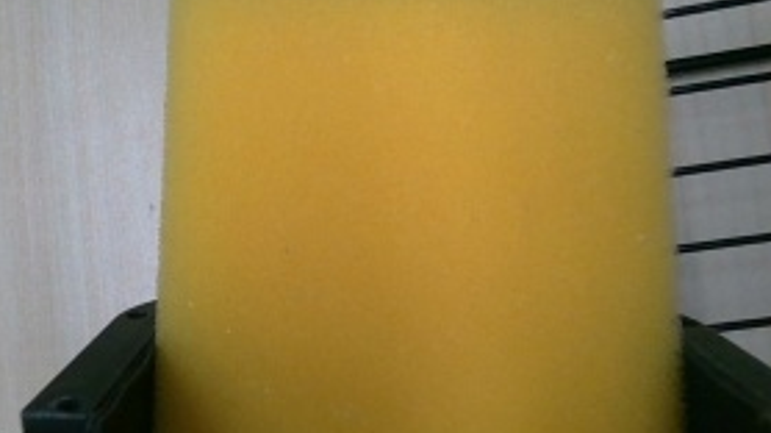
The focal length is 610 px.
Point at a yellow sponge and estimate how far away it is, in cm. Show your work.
Location: (417, 301)
Opposite edges: (162, 294), (672, 294)
Size in pixels = 672 - 162 = 510 px
Actual size ~ 6.4 cm
Depth = focal length * actual size / size in pixels = 610 * 6.4 / 510 = 7.7 cm
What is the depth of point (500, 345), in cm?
7.2
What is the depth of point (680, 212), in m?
0.163
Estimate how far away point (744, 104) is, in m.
0.164
